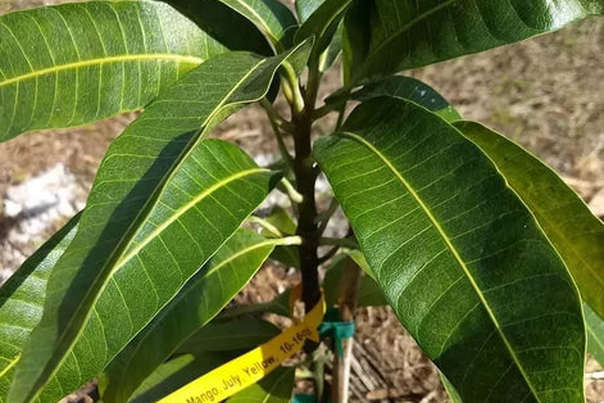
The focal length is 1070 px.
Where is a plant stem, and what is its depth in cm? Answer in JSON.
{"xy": [308, 193], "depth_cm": 71.8}
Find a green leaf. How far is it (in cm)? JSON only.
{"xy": [146, 226], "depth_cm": 60.2}
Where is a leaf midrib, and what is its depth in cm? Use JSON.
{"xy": [132, 229], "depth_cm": 51.2}
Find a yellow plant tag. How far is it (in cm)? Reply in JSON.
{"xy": [228, 377], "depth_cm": 75.8}
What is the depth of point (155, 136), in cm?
57.1
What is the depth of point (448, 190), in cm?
58.7
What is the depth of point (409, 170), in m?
0.605
